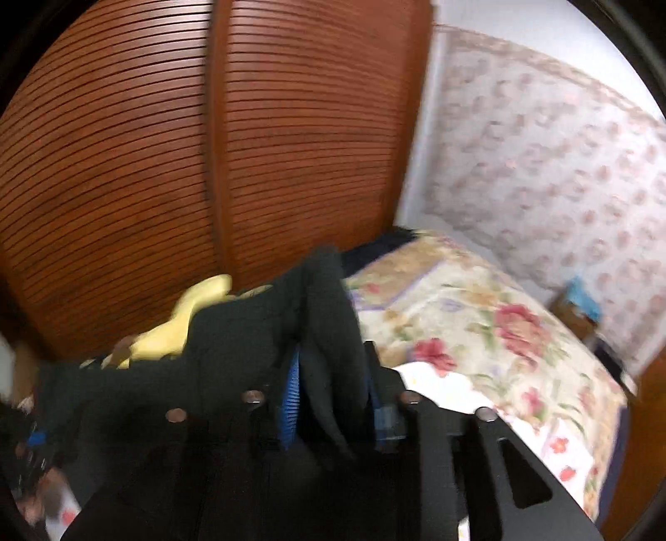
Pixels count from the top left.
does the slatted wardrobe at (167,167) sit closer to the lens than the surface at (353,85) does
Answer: Yep
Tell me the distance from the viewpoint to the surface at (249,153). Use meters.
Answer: I'd estimate 0.632 m.
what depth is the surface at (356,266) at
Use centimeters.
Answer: Somewhere near 88.9 cm.
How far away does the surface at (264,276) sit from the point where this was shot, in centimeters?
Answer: Depth: 93.7 cm.
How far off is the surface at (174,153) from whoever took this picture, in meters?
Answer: About 0.504 m.
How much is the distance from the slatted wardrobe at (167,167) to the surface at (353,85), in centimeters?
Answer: roughly 64.2 cm
